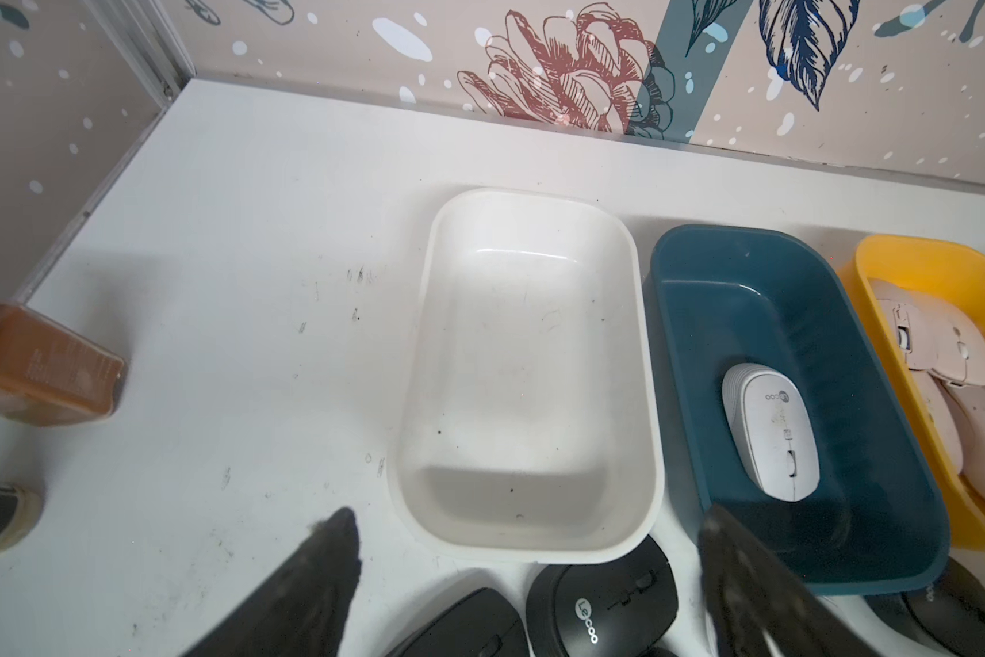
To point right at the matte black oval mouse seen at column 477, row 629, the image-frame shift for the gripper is down.
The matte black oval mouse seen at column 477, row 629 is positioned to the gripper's left.
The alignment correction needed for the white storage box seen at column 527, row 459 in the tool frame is 1 millimetre right and 136 millimetres down.
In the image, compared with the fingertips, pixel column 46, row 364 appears higher.
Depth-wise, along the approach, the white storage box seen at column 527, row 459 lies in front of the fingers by 144 millimetres.
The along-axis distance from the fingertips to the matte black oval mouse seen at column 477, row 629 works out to 56 millimetres.
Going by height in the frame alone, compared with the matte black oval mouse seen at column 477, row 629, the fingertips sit higher.
